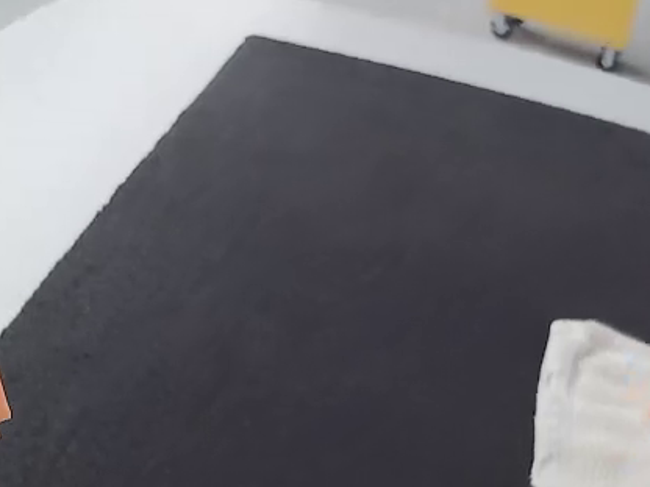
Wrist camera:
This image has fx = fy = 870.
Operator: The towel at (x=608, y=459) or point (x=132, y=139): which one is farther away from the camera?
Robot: point (x=132, y=139)
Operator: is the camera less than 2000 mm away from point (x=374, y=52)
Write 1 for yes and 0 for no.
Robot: 1
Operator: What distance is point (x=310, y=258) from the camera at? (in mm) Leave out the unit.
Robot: 527
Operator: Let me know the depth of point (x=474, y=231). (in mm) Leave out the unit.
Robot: 597
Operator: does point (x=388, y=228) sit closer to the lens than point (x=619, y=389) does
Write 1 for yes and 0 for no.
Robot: 0
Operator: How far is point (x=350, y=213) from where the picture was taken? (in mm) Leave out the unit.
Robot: 588
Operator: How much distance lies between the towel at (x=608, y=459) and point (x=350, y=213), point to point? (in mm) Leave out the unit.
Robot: 257
